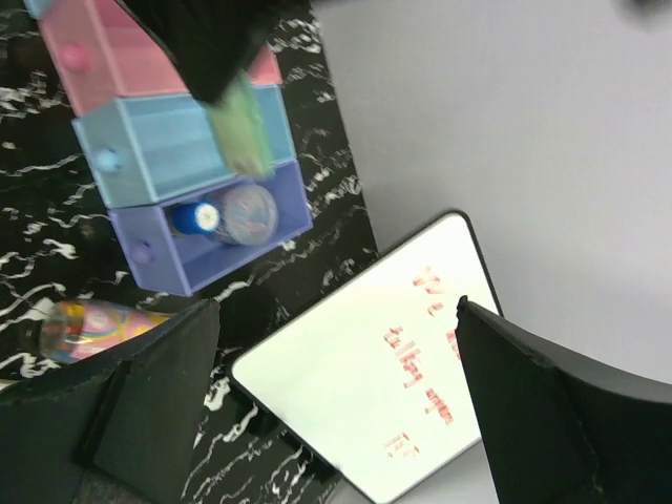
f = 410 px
the light blue bin at <158, 158> depth (from camera): 38cm
farther from viewpoint the purple bin at <168, 263> vs the spot at pixel <111, 406>: The purple bin at <168, 263>
the grey-purple disc at <248, 210> camera depth: 40cm
the spot at pixel <227, 202> distance from viewpoint: 38cm
depth at the spot at pixel <268, 64>: 40cm
Euclidean the purple bin at <168, 263>–the light blue bin at <158, 158>: 12cm
the spot at pixel <216, 47> or the spot at pixel <121, 66> farther away: The spot at pixel <121, 66>
